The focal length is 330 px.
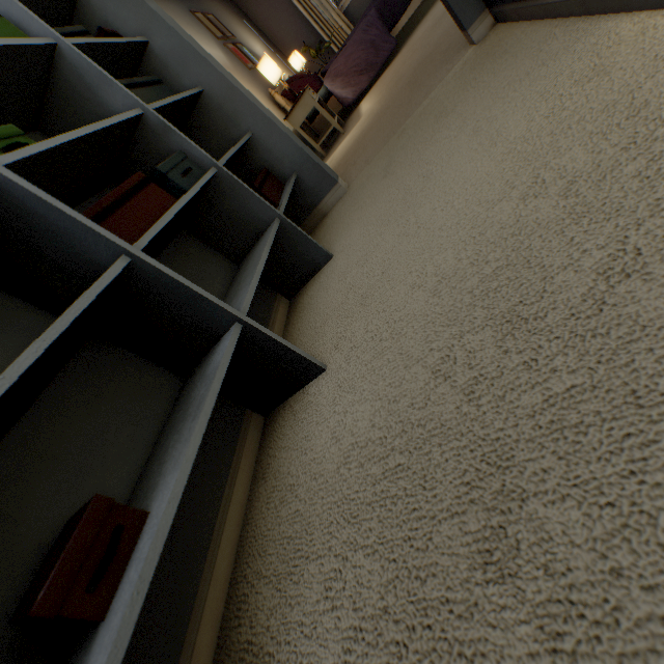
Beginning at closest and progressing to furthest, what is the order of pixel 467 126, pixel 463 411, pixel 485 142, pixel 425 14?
1. pixel 463 411
2. pixel 485 142
3. pixel 467 126
4. pixel 425 14

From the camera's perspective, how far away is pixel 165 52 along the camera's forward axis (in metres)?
1.64

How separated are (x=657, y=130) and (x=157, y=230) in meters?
1.11

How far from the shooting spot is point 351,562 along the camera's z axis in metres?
0.60

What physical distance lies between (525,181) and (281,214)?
98 cm

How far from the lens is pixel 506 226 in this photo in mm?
748

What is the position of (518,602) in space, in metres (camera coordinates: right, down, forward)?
(0.22, 0.32, 0.39)

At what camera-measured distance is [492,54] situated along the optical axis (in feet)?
4.49

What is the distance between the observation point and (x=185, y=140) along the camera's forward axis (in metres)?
1.28

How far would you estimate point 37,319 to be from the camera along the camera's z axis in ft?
2.96

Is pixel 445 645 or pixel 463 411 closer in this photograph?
pixel 445 645

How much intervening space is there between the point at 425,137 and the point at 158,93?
1.20m

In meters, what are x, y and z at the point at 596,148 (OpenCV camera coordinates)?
(0.53, -0.37, 0.66)

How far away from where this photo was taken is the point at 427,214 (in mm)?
1071

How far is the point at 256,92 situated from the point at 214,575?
4244 mm

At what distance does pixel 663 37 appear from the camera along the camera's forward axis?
0.68 metres

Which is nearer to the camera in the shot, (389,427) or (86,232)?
(389,427)

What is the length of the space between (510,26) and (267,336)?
64.1 inches

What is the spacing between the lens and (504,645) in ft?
1.24

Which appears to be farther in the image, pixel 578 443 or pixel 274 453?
pixel 274 453

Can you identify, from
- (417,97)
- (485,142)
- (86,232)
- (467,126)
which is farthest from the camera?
(417,97)

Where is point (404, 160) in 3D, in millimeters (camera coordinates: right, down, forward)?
(332, -791, 1530)

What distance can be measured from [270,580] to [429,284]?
792 mm
